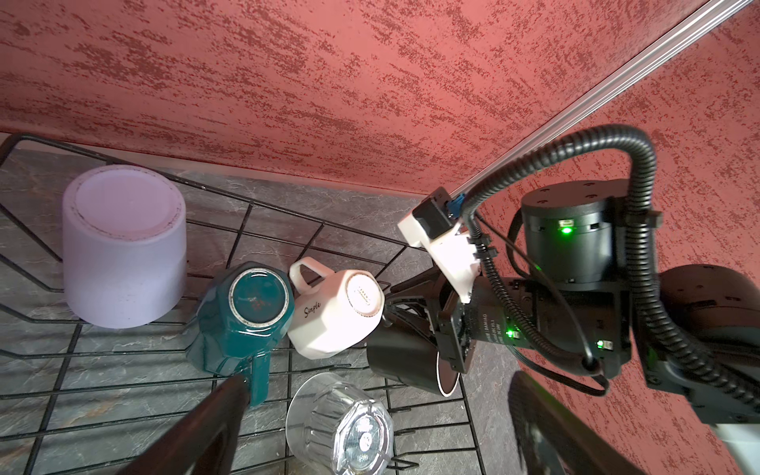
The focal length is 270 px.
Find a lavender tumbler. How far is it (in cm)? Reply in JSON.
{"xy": [125, 243], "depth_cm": 16.9}
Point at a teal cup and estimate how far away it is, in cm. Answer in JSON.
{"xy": [238, 325], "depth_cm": 20.1}
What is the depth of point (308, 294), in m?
0.304
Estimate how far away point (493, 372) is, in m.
0.599
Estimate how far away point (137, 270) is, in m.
0.186
